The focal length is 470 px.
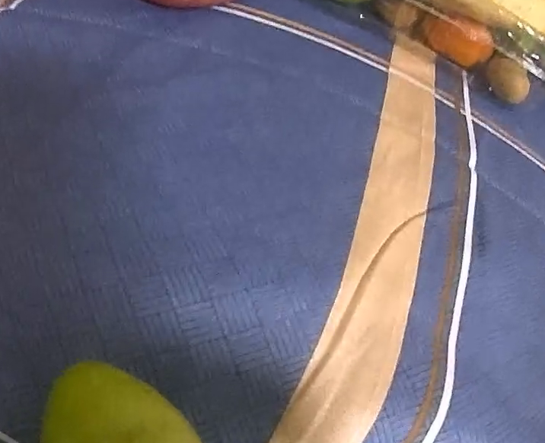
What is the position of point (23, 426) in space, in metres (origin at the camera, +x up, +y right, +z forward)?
(-0.051, -0.062, 0.098)

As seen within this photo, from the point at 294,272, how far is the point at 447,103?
0.467 feet

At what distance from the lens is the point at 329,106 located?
0.635 ft

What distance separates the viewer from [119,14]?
20.6 centimetres

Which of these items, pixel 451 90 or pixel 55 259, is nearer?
pixel 55 259

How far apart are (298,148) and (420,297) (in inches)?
2.68

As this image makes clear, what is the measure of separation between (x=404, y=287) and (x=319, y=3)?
0.590 ft

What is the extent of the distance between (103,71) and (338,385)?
14.7 cm

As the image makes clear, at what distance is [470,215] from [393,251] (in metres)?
0.048

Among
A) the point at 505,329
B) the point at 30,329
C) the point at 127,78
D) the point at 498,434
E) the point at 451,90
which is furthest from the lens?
the point at 451,90

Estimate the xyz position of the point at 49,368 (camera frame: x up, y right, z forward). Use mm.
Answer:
(-38, -59, 109)

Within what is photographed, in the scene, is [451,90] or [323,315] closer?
[323,315]

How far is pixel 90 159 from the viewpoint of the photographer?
0.150 meters

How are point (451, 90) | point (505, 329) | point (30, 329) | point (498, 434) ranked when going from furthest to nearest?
point (451, 90)
point (505, 329)
point (498, 434)
point (30, 329)

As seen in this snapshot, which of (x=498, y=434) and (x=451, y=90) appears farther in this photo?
(x=451, y=90)

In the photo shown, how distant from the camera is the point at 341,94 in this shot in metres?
0.201

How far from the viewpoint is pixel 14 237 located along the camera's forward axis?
5.00 inches

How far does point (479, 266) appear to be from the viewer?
0.167m

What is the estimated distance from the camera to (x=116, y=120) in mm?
163

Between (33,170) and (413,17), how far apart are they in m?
0.222

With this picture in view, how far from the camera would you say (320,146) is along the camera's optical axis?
17.7cm

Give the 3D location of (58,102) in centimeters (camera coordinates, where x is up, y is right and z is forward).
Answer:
(4.9, -7.8, 16.3)

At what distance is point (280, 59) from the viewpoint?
0.206 metres
